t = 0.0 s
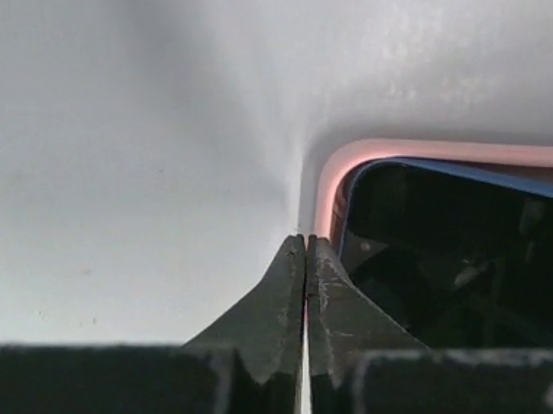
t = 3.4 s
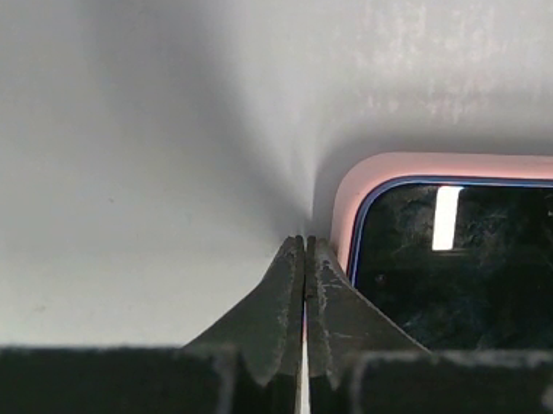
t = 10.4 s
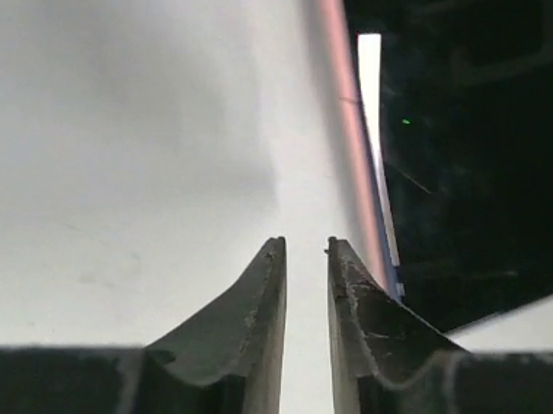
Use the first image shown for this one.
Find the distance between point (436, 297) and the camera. about 16.1 centimeters
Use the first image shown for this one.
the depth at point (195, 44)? about 14.7 centimeters
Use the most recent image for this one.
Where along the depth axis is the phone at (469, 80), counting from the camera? about 16.5 centimeters
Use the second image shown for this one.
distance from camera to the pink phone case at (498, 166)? about 13.2 centimeters
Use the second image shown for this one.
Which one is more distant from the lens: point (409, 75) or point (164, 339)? point (164, 339)
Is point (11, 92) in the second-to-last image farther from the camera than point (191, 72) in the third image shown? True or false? false
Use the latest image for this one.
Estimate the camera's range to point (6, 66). about 14.4 centimeters
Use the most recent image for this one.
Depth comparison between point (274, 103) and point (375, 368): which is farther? point (274, 103)
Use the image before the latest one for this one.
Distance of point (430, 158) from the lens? about 13.3 centimeters
